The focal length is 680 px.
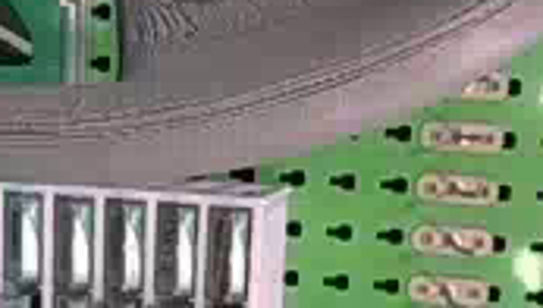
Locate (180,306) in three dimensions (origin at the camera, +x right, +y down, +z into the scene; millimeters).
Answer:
(-70, 119, 524)

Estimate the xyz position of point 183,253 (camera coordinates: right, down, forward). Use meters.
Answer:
(-0.067, 0.078, 0.527)

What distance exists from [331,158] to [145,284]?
0.225 m

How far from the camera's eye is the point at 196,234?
0.533 meters

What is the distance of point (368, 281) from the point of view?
656 millimetres

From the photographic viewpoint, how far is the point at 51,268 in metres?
0.546

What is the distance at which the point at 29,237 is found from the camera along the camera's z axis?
21.67 inches

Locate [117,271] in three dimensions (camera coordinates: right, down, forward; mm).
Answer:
(-122, 95, 546)

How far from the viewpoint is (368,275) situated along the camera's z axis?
0.656m

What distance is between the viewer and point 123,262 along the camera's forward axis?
1.782ft

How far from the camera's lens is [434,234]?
644 mm

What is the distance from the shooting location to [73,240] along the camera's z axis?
0.544 m

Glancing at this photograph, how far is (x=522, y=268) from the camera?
63.2cm
